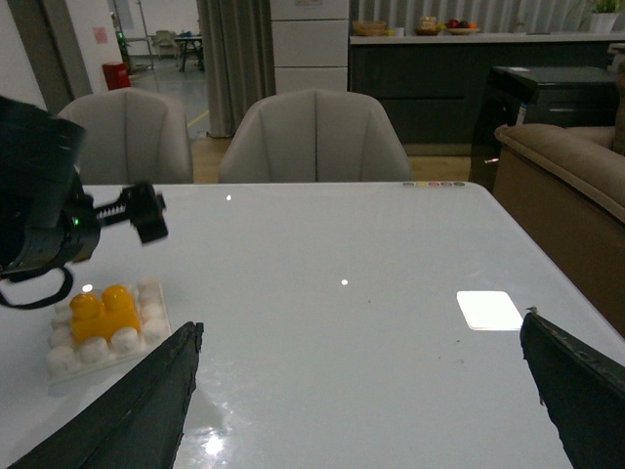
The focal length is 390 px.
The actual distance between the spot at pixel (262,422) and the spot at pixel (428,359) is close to 19.4cm.
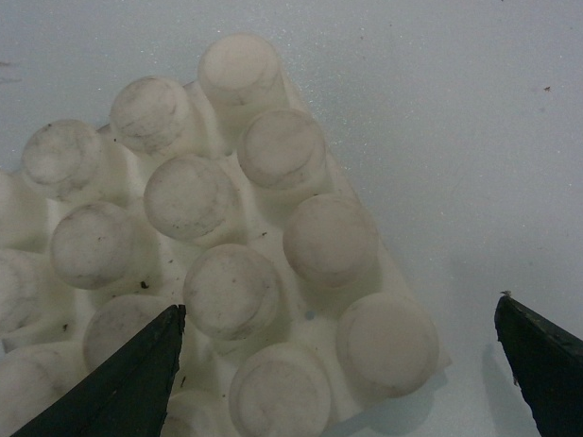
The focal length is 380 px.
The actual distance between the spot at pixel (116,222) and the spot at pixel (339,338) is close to 7.6cm.
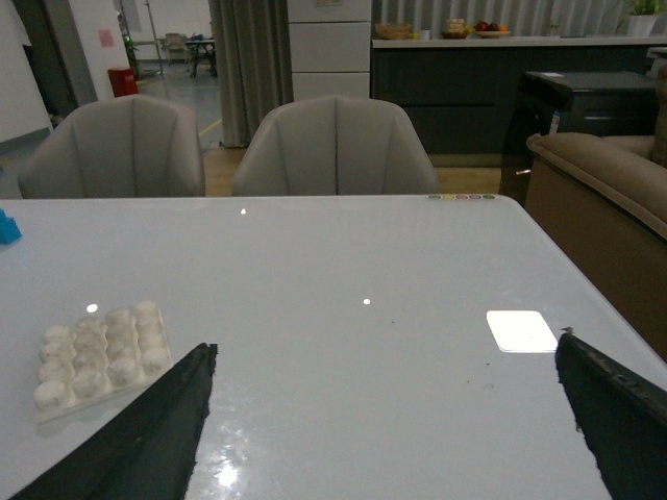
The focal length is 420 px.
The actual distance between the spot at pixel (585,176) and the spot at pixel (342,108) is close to 87.4cm.
